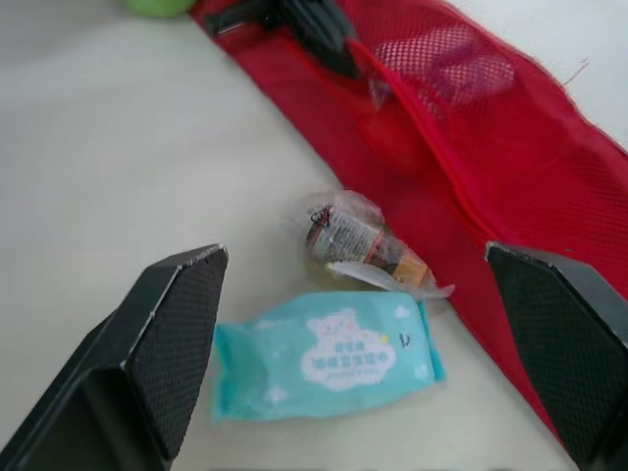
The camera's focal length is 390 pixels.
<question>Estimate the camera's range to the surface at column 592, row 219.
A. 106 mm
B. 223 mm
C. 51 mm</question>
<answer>B</answer>
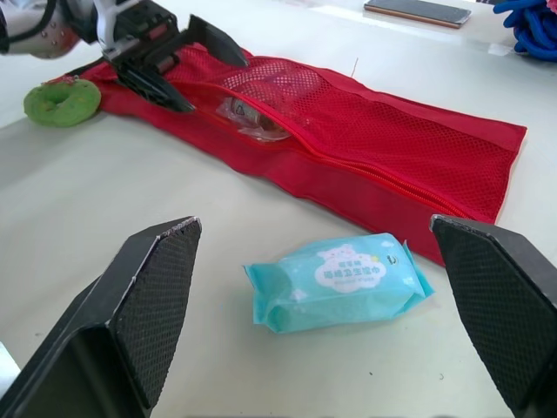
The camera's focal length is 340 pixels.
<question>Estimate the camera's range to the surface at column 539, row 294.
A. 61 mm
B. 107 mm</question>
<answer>A</answer>
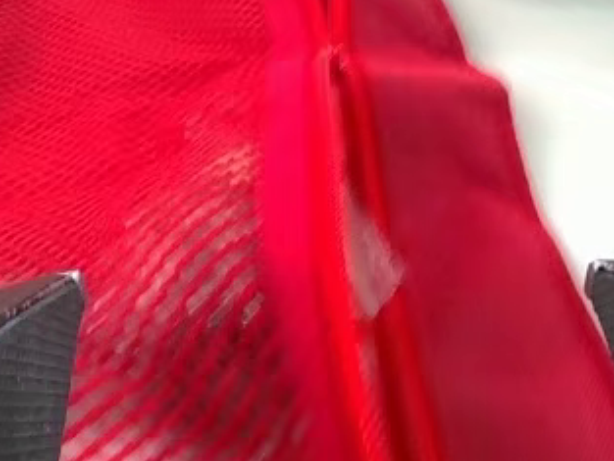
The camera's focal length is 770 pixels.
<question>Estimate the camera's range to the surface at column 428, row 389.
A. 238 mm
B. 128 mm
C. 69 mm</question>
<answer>B</answer>
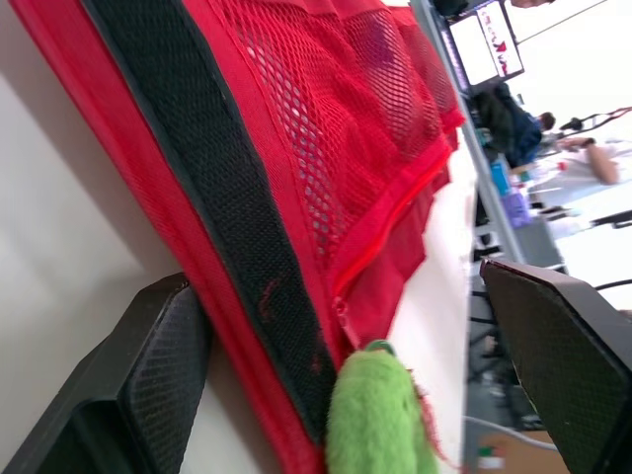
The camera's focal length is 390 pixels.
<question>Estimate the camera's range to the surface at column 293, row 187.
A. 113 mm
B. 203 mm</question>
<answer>A</answer>
